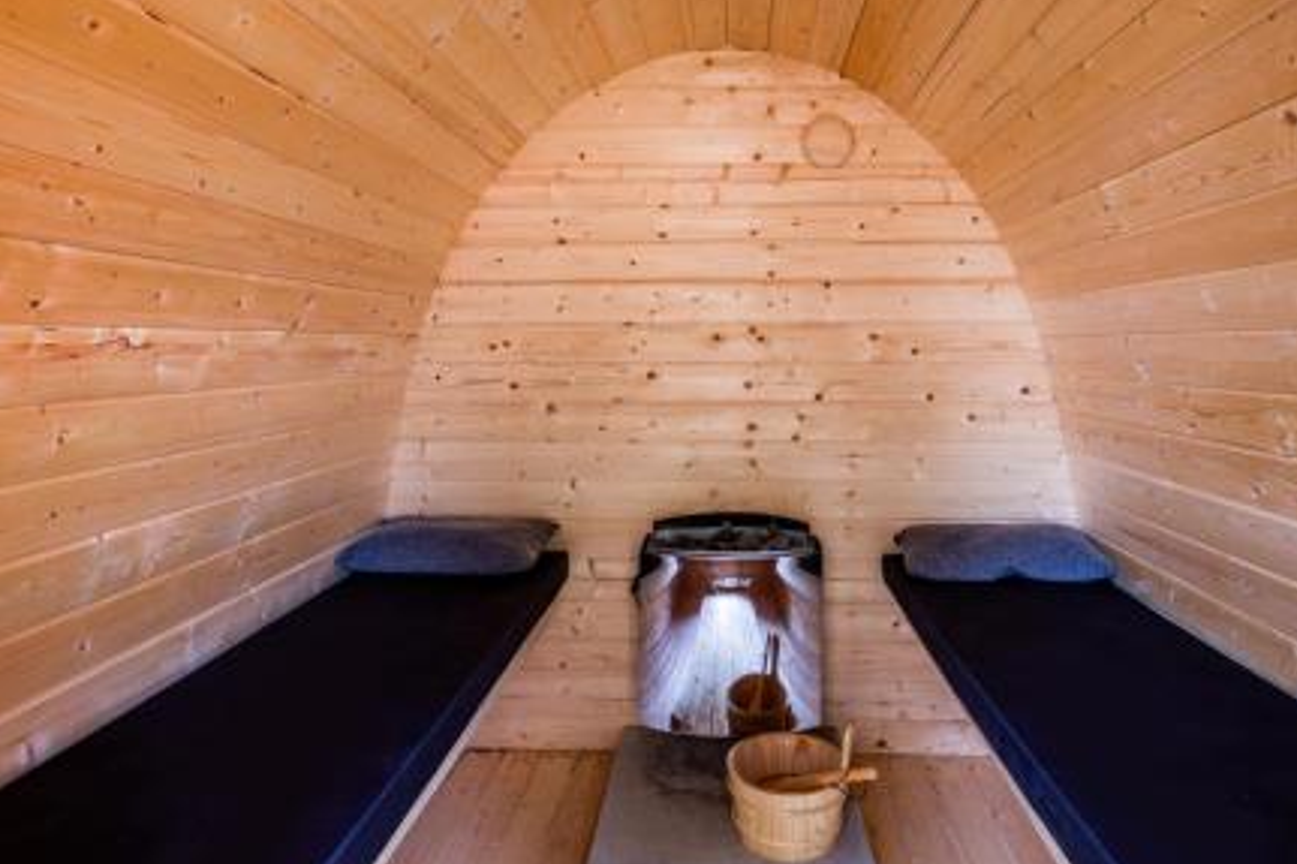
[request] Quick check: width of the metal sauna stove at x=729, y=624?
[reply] approx. 39.7 centimetres
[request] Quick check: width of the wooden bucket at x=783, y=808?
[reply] approx. 24.5 centimetres
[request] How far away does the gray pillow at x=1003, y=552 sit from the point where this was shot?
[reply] approx. 202.2 centimetres
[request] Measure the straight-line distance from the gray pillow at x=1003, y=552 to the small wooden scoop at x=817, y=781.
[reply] approx. 64.0 centimetres
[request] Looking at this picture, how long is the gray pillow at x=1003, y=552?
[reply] approx. 47.0 centimetres
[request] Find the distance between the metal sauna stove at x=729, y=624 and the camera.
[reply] approx. 202.3 centimetres
